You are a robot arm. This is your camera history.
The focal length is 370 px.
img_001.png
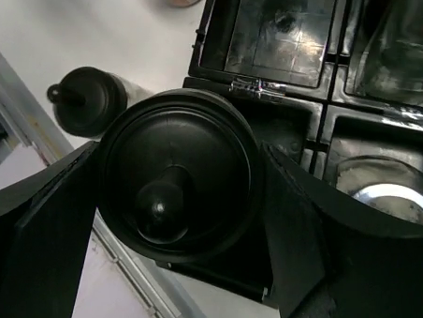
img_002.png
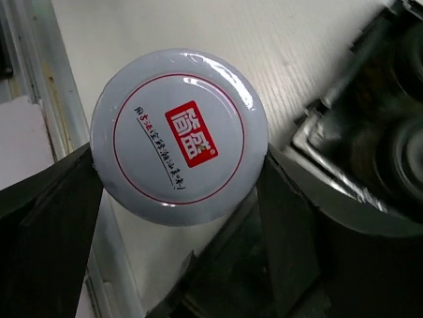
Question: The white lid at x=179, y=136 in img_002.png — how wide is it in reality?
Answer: 6.0 centimetres

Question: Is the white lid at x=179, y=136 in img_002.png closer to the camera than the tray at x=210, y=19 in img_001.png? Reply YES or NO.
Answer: YES

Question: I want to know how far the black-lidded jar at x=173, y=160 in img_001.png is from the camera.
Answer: 12.6 centimetres

